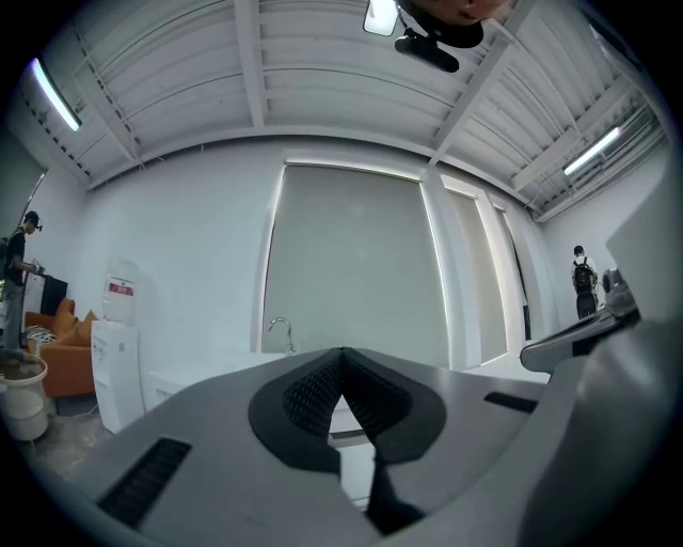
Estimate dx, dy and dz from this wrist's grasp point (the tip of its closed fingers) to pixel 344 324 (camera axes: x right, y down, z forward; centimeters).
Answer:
(1.3, 32.8, 101.3)

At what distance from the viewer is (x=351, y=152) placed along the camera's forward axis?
145.2 cm

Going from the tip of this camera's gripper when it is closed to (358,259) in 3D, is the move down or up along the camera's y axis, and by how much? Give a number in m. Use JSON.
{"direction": "up", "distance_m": 0.152}

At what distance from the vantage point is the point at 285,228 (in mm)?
1267

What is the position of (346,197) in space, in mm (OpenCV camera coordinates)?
(48, -709, 1453)

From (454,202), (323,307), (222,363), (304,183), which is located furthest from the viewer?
(454,202)

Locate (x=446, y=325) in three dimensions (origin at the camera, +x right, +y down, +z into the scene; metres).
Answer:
(0.938, 0.482, 1.245)

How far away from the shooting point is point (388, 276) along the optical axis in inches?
50.59

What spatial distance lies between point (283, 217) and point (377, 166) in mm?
1173

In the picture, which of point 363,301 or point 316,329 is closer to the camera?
point 316,329

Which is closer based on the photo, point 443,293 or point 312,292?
point 312,292

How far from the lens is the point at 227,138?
1.19 metres

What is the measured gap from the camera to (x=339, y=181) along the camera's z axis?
1.51 metres

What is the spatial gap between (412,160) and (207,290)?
2.34 metres

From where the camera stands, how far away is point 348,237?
132.6 centimetres

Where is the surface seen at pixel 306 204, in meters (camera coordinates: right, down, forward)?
(-0.309, -0.599, 1.363)

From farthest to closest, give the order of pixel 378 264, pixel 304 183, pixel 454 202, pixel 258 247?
pixel 454 202
pixel 304 183
pixel 378 264
pixel 258 247

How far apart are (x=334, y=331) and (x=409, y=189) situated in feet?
5.50

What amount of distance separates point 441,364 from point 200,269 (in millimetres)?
2016

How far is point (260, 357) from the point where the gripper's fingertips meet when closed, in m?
0.95

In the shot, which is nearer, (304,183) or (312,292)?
(312,292)

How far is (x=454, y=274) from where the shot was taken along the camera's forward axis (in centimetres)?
126.5

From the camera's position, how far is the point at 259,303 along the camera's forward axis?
40.09 inches

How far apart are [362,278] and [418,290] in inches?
20.25

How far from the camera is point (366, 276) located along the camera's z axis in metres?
1.25

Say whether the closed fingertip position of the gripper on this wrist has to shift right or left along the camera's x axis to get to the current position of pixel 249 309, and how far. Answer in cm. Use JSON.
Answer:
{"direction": "left", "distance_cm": 57.0}

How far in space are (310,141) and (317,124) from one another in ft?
0.70
